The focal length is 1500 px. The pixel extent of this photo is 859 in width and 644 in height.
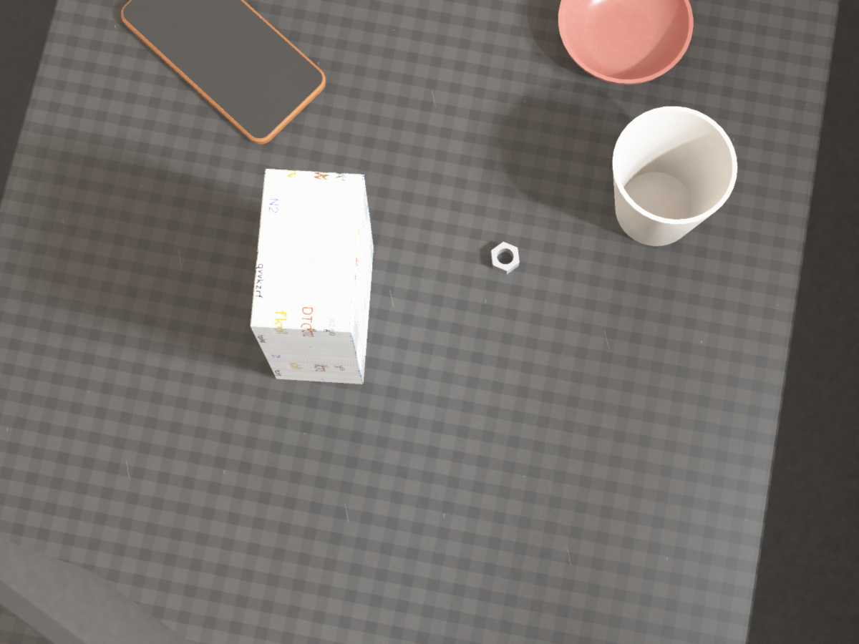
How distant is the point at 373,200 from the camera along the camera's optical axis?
3.660 feet

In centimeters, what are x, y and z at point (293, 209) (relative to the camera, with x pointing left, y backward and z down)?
(8.6, -94.4, -7.1)

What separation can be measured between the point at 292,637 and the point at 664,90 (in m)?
0.49

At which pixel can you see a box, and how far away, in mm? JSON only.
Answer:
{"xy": [313, 275], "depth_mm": 934}

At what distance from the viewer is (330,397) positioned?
1.08 metres

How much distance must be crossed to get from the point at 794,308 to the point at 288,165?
38.8 cm

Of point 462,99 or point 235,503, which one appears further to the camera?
point 462,99

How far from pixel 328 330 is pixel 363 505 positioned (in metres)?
0.18

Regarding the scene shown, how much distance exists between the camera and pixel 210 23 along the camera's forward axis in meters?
1.14

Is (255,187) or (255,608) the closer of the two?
(255,608)

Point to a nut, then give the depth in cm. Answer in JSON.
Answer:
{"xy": [505, 249], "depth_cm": 109.9}

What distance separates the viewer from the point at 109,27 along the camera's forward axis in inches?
45.24

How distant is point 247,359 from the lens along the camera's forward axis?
1.09 meters

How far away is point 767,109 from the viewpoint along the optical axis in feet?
3.71

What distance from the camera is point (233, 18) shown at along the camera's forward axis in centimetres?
114.2

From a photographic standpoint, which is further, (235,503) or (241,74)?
(241,74)

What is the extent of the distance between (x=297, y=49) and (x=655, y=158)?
0.922 ft

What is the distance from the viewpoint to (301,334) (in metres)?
0.94

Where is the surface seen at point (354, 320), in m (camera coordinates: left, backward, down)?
(0.047, -0.948, -0.001)
